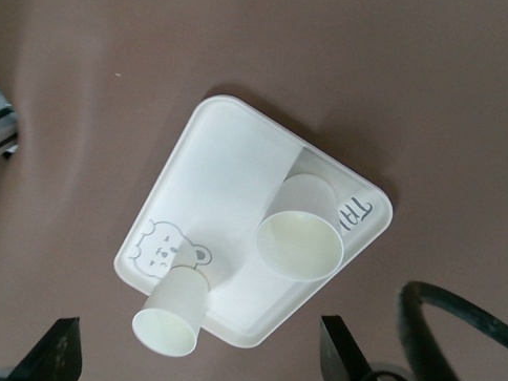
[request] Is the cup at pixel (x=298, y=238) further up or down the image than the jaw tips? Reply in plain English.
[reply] The cup at pixel (x=298, y=238) is further up in the image.
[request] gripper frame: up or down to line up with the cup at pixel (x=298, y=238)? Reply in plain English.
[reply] For pointing at the cup at pixel (x=298, y=238), the required vertical shift in the gripper frame is down.
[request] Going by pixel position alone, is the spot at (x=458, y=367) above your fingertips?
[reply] No.
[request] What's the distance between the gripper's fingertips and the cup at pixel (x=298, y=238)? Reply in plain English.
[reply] From the fingertips, the distance to the cup at pixel (x=298, y=238) comes to 22.0 centimeters.
